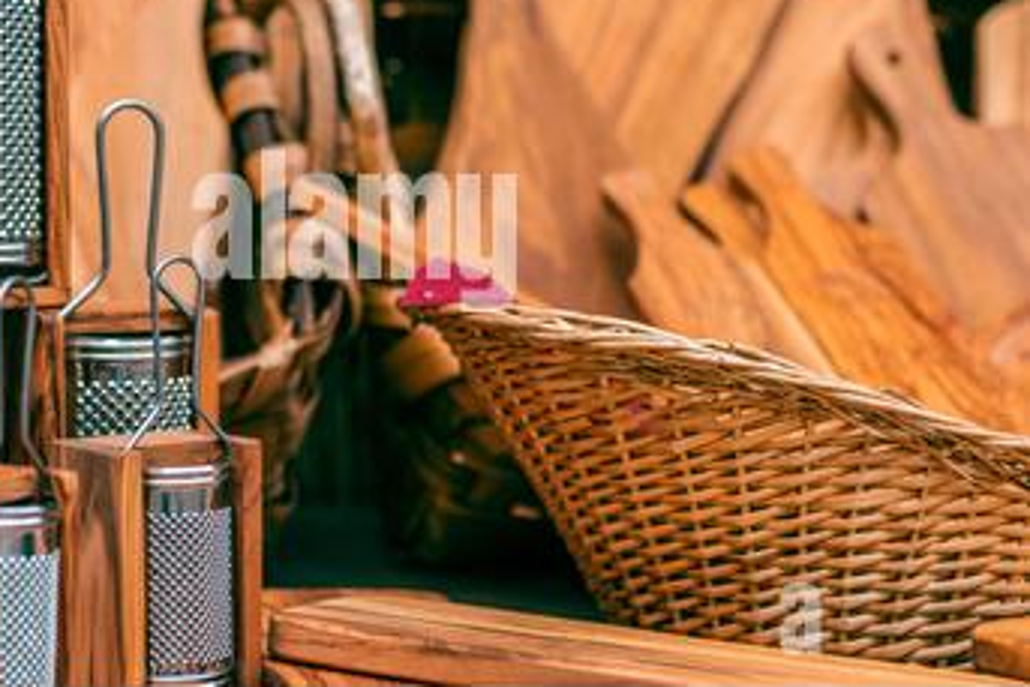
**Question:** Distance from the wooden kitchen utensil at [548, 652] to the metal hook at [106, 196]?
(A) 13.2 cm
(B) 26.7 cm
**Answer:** (B) 26.7 cm

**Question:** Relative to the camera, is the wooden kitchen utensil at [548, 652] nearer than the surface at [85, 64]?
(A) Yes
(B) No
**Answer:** (A) Yes

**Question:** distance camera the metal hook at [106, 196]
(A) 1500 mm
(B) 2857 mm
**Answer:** (A) 1500 mm

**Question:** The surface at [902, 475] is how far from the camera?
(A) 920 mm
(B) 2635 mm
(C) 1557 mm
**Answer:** (C) 1557 mm

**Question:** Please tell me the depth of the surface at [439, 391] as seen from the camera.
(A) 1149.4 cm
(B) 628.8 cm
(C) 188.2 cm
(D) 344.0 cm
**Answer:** (C) 188.2 cm

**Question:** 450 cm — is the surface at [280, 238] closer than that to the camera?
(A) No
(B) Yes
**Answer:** (B) Yes

